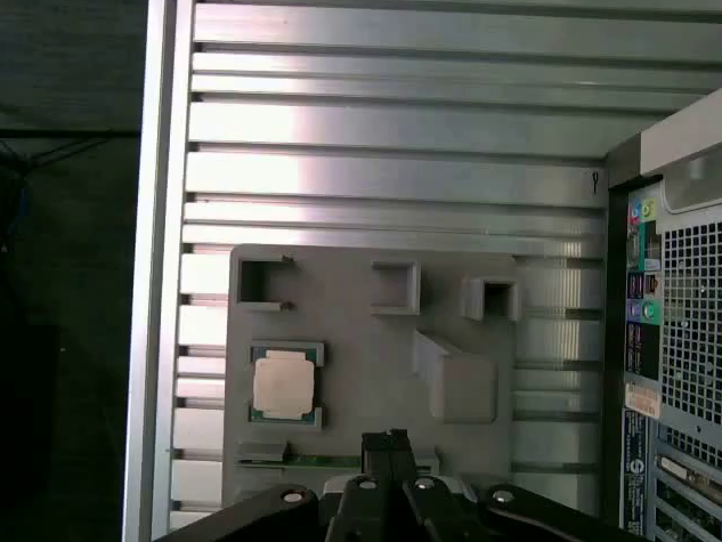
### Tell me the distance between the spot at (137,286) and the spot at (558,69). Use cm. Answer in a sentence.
The spot at (137,286) and the spot at (558,69) are 37.1 cm apart.

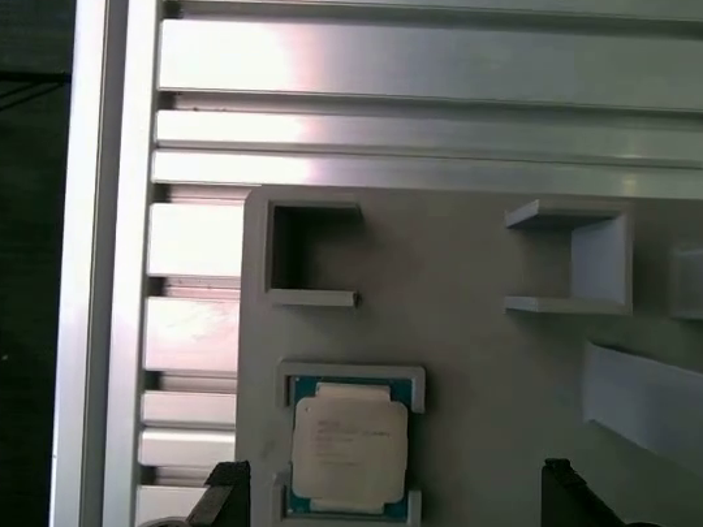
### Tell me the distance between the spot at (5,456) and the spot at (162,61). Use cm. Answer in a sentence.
The spot at (5,456) and the spot at (162,61) are 113.5 cm apart.

